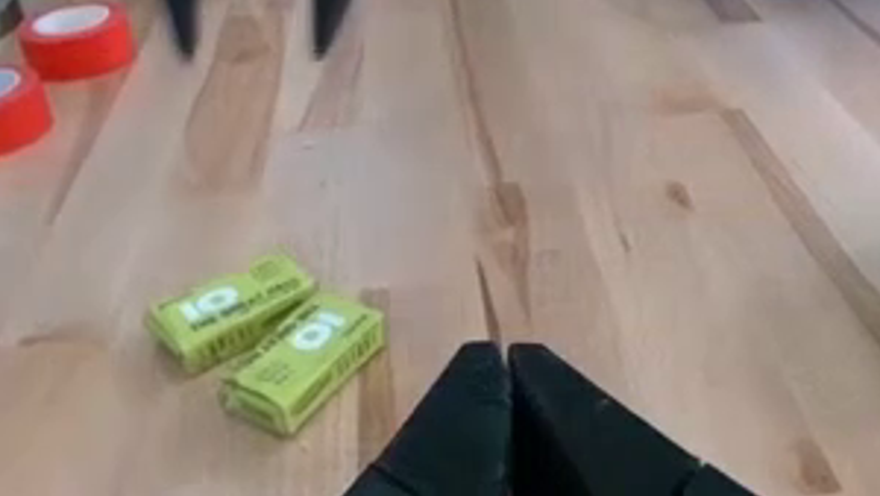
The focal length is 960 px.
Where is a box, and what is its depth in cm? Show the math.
Location: (268, 344)
Opposite edges: (247, 419), (363, 307)
Size in pixels = √((363 - 247)² + (419 - 307)²) = 161 px
Physical size ≈ 5.2 cm
Depth = focal length · physical size / size in pixels = 960 · 5.2 / 161 = 31.0 cm
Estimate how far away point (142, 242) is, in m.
0.382
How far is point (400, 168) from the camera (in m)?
0.415
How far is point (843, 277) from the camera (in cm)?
32.9
